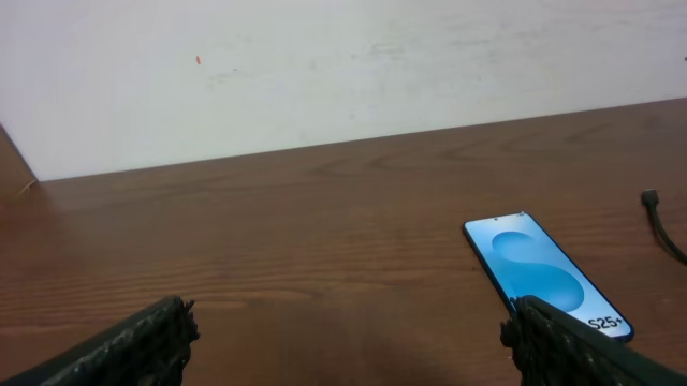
the phone approach-axis distance ahead of gripper (millimeters) = 177
left/right shift for the phone (millimeters; count right as positive) = 164
